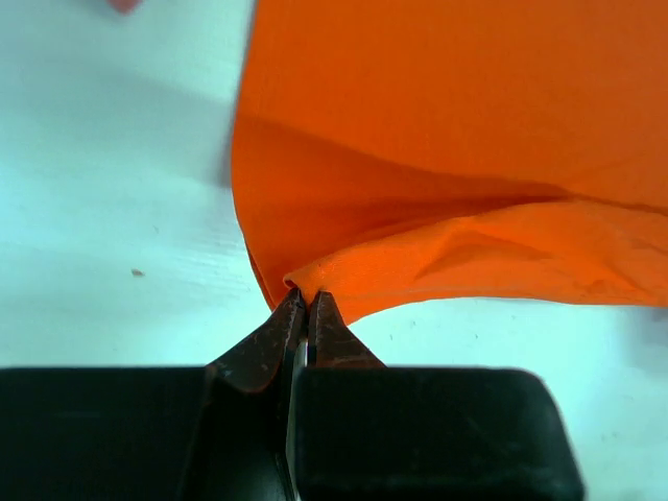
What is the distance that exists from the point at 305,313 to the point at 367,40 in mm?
188

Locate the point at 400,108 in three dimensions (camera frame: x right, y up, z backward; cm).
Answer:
(4.7, 9.3, -25.9)

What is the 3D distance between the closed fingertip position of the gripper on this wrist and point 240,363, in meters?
0.069

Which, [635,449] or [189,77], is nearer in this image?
[189,77]

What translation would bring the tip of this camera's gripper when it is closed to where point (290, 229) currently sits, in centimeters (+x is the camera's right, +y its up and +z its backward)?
(-1.7, 3.3, -11.2)

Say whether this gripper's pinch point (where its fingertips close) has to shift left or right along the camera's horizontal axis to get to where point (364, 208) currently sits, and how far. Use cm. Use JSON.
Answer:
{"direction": "right", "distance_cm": 3.1}

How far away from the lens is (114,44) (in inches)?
8.03

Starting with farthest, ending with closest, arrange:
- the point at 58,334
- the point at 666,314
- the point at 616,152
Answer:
1. the point at 666,314
2. the point at 616,152
3. the point at 58,334

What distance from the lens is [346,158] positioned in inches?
10.25

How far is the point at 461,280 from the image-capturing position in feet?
0.992

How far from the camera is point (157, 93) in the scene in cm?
21.7

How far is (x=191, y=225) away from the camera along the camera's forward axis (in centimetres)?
24.6

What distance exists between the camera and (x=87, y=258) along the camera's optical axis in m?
0.235

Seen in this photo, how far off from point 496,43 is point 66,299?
0.310m

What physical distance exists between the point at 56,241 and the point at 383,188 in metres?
0.198

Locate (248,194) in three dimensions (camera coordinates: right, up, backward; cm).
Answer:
(-4.7, 3.6, -24.9)

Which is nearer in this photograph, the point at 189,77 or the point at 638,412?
the point at 189,77

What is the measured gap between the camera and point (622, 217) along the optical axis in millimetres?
331

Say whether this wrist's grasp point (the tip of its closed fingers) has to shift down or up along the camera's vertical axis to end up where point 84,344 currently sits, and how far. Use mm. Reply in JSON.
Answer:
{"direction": "down", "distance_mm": 39}

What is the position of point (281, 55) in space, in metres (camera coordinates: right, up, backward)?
(-0.025, 0.111, -0.228)

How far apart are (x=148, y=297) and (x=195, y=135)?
104 mm

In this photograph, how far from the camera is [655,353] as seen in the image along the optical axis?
1.404 ft

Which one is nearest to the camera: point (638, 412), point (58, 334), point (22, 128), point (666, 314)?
point (22, 128)

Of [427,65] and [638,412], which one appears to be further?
[638,412]

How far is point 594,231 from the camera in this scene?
1.044 feet

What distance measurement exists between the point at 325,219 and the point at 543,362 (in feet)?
0.869

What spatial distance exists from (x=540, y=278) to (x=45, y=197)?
0.345m
